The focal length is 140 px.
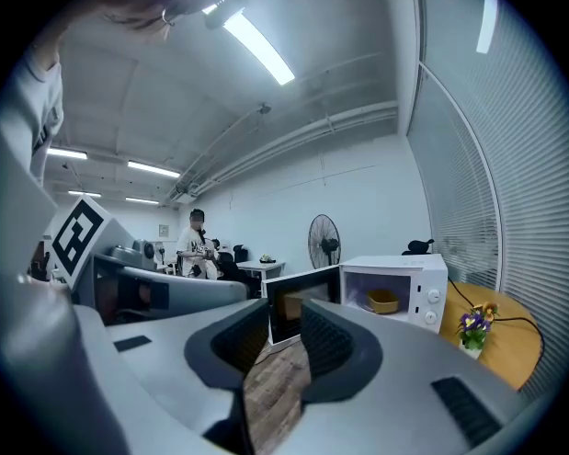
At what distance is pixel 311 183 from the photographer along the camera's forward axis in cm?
228.6

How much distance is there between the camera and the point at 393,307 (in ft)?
1.344

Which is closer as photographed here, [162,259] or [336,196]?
[336,196]

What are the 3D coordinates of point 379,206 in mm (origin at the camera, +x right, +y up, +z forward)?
(1289, 291, 1659)

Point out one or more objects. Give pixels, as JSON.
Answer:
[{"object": "tan container", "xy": [382, 301]}]

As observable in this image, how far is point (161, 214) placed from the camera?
181.80 inches

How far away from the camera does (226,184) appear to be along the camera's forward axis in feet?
11.830

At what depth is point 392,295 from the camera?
1.646 ft

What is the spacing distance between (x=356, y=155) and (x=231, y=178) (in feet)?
9.962

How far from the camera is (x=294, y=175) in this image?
2.475 meters

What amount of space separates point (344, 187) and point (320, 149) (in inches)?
34.26

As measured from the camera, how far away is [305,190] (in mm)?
2331

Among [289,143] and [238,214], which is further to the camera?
[238,214]

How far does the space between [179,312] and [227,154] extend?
3.711 m

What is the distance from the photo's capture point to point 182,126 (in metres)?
2.002

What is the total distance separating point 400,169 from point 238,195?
128.16 inches

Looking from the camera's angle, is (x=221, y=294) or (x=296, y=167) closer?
(x=221, y=294)

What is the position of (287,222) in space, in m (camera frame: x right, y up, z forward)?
(0.049, 0.081, 2.481)
